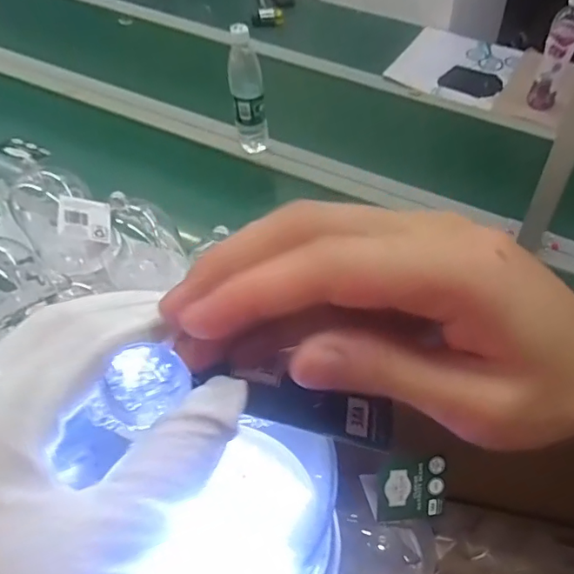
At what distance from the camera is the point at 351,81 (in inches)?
55.66

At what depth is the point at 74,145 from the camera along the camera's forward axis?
57.74 inches

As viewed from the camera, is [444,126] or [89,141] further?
[89,141]

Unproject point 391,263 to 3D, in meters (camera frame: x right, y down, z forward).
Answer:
(0.029, -0.005, 0.136)

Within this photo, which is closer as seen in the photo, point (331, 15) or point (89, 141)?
point (89, 141)

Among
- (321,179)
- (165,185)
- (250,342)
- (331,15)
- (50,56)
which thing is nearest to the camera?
(250,342)

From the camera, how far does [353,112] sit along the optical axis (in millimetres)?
1459

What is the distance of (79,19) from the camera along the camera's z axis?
5.750 feet

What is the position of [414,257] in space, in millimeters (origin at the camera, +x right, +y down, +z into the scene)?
(35, -6, 136)

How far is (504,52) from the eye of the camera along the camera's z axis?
1.444 m

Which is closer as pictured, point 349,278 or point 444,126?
point 349,278

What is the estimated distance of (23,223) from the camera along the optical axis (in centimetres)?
91.9

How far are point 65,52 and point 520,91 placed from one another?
133.4cm

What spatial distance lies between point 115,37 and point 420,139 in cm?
92.5

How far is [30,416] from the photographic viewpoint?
0.452ft

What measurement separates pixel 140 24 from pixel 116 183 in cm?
46.8

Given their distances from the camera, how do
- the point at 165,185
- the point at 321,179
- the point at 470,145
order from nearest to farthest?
the point at 321,179 → the point at 470,145 → the point at 165,185

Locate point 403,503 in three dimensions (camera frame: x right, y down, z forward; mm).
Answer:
(110, 204, 436)

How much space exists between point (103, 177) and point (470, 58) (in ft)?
3.270

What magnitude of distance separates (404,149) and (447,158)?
0.418ft

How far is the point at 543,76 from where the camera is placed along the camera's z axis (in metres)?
1.235

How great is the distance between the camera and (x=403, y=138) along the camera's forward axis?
1415 millimetres

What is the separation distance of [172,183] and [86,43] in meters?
0.622
